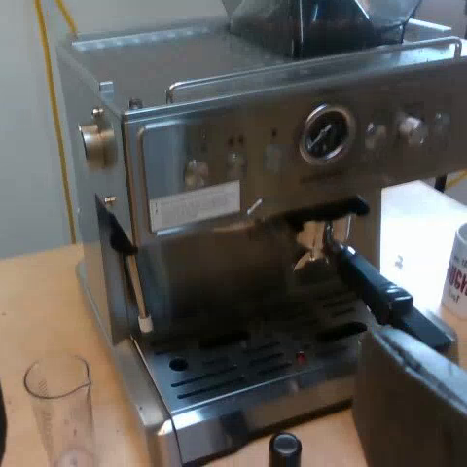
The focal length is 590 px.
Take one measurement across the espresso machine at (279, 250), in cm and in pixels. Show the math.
Actual span ≈ 34.0 cm
Opposite edges: (261, 41), (295, 421)
Span in pixels = √((295 - 261)² + (421 - 41)²) = 382 px
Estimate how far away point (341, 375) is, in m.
0.54
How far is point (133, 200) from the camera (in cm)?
40.5
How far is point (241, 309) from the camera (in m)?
0.62
